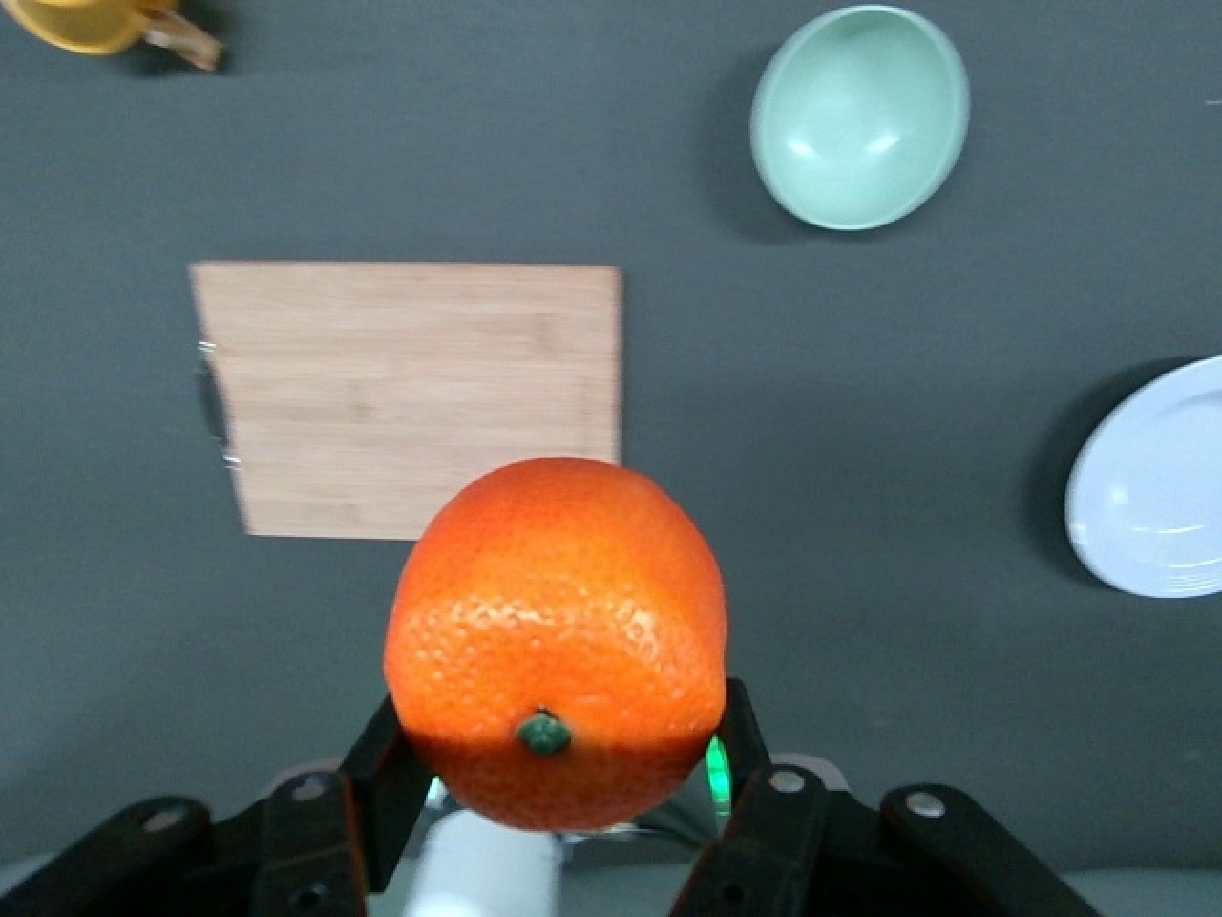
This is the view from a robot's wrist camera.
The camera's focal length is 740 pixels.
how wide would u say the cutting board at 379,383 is 13.1 in wide.
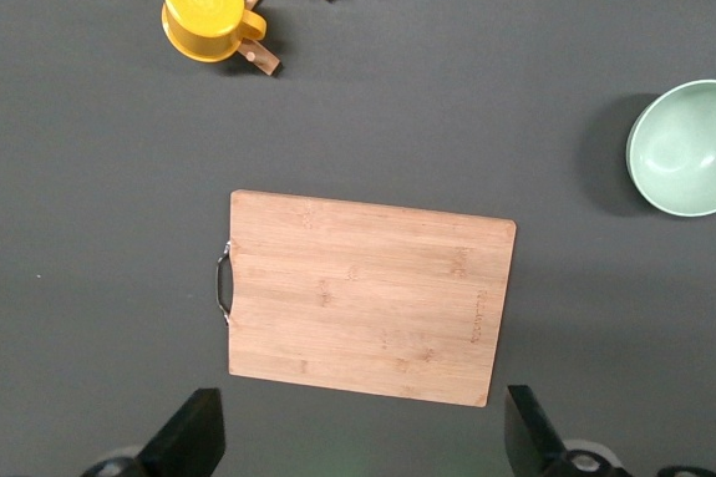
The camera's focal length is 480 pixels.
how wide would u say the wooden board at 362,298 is 12.8 in wide.
